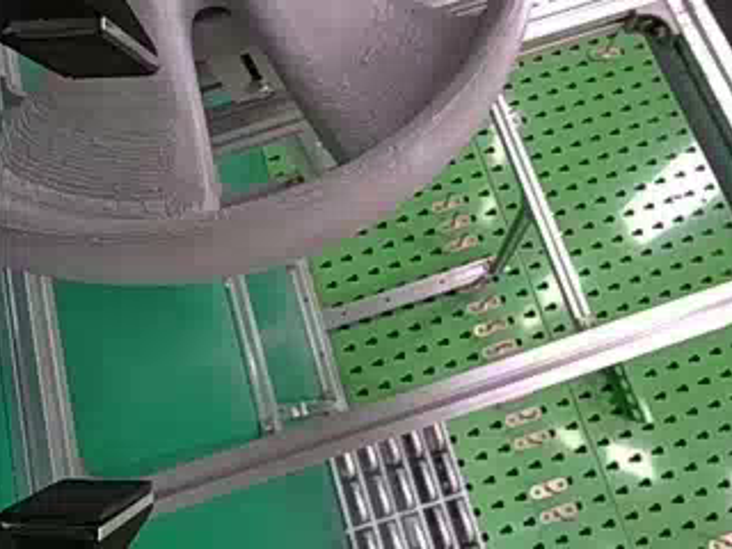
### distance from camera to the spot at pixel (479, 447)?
101.3 cm

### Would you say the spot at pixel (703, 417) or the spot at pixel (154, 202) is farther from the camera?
the spot at pixel (703, 417)

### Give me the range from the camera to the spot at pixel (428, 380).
106.2 cm

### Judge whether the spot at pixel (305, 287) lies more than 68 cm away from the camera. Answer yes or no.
yes

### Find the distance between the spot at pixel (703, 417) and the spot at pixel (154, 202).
115.9 cm

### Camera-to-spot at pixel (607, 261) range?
107.0 cm

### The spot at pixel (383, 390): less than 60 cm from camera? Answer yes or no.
no

